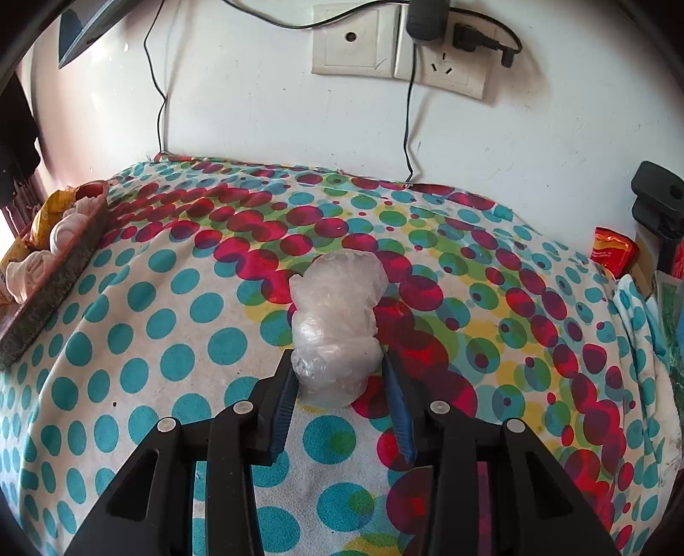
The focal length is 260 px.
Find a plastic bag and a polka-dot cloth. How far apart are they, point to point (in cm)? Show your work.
Plastic bag: pixel (336, 296), depth ≈ 10.9 cm
Polka-dot cloth: pixel (176, 315), depth ≈ 14.9 cm
Gap across the image ≈ 10.7 cm
Depth gap = 14.9 − 10.9 = 4.0 cm
Straight-line distance = √(gap across the image² + depth gap²) = √(10.7² + 4.0²) = 11.4 cm
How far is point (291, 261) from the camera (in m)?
0.184
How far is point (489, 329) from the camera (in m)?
0.151
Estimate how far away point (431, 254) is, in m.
0.194
